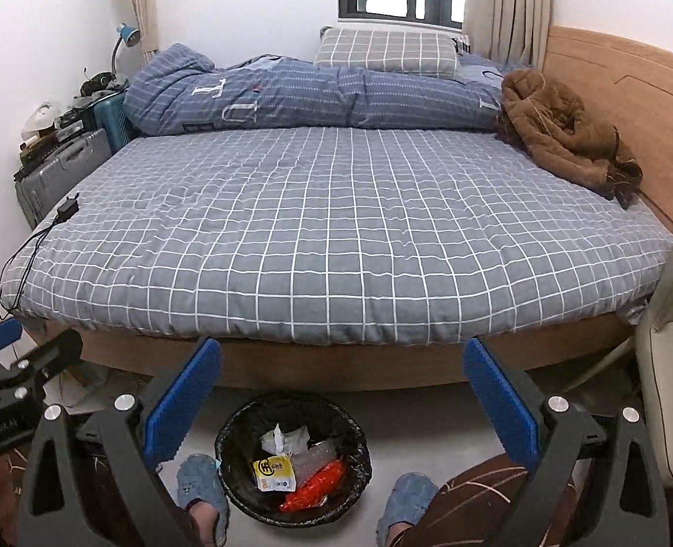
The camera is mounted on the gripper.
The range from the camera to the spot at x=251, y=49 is 116 centimeters.
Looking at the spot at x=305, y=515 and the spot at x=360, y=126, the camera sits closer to the spot at x=305, y=515.
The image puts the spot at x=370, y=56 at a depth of 99 centimeters.
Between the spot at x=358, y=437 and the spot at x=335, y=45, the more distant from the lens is the spot at x=335, y=45.
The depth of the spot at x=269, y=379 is 54 centimeters.
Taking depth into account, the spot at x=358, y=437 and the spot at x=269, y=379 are 20 centimeters apart.
